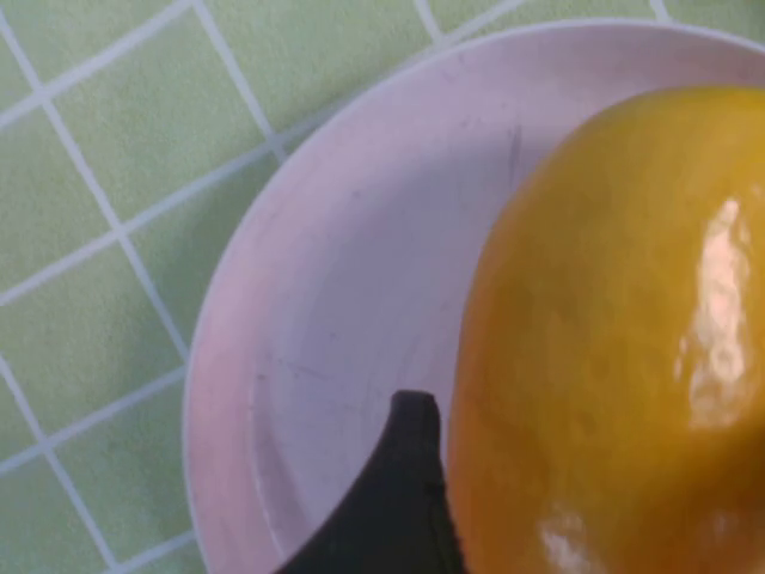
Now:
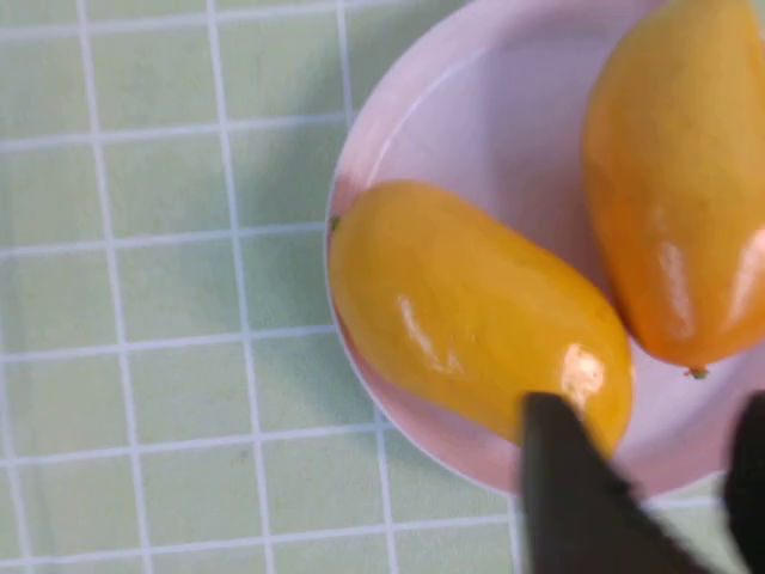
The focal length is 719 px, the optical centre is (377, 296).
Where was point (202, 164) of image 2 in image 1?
[38, 501]
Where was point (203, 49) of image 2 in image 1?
out of view
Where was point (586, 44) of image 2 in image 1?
[455, 153]
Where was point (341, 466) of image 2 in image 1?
out of view
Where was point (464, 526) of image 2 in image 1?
out of view
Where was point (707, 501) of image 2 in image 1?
on the gripper
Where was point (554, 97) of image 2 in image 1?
[443, 240]
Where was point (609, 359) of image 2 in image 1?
out of view
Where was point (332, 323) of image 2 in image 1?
out of view
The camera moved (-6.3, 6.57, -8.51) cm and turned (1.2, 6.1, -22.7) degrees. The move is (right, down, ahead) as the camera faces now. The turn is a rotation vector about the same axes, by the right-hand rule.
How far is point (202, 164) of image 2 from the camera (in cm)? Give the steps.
Same point in image 1: (38, 501)
Lens distortion: small
Without the rotation = (38, 501) rotated by (-1.2, -6.1, 22.7) degrees = (-122, 358)
Parallax in x = -122 - 202 = -324 px
Pixels from centre = -122 - 377 = -499 px
Depth = (focal length * move right - pixels from centre * move ahead) / parallax = (719 * (-6.3) - (-499) * (-8.51)) / (-324) = (-4529.7 - 4246.49) / (-324) = -8776.19 / (-324) = 27.1 cm
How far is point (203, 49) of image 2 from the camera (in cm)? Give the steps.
Same point in image 1: out of view, so can't triangulate
Estimated depth ~ 27.0 cm
